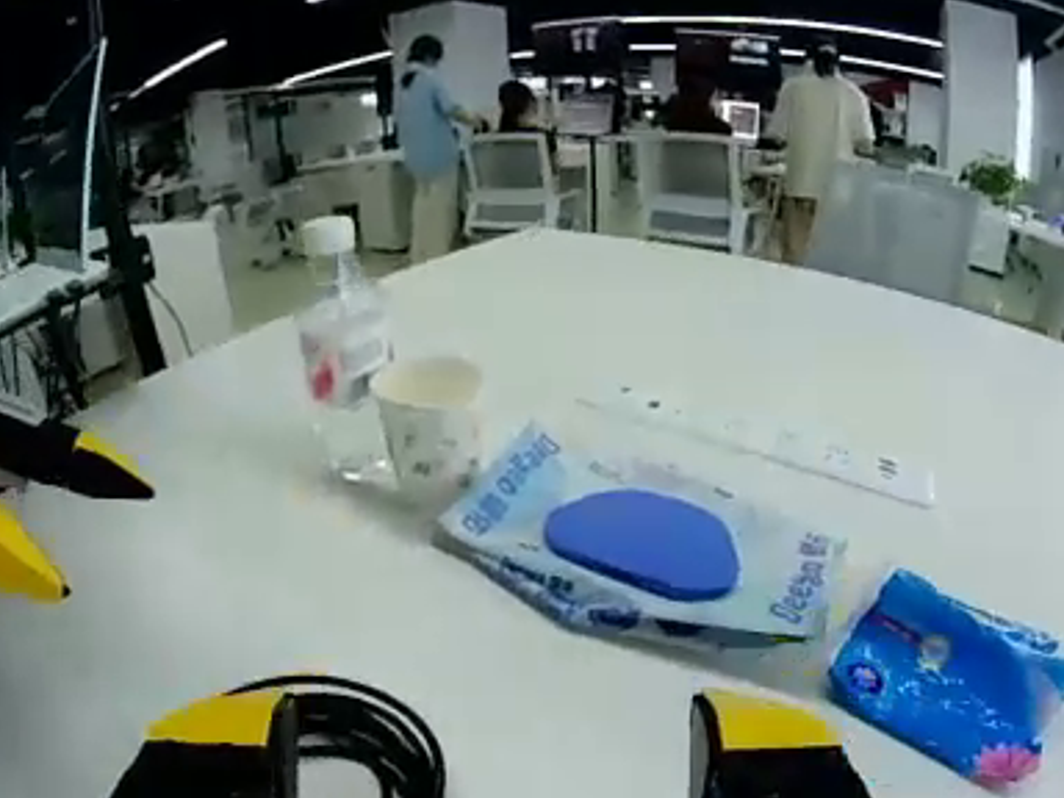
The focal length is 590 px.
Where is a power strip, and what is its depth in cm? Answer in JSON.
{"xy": [871, 469], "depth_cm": 36.1}
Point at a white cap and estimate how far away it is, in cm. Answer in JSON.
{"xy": [328, 234], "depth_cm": 32.6}
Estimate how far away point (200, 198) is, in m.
4.495
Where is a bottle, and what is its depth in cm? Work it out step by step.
Pixel: (347, 344)
Edge pixels: (304, 354), (389, 343)
Size in the image = √((389 − 304)² + (354 − 343)²) = 86 px
Physical size ≈ 5.4 cm
Depth = focal length × physical size ÷ size in the image = 590 × 5.4 ÷ 86 = 37.0 cm
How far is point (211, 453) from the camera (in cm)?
44.6
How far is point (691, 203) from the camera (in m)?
2.346
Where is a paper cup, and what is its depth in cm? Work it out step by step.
Pixel: (428, 397)
Edge pixels: (426, 358), (426, 502)
Size in the image = 502 − 358 = 144 px
Physical size ≈ 8.9 cm
Depth = focal length × physical size ÷ size in the image = 590 × 8.9 ÷ 144 = 36.5 cm
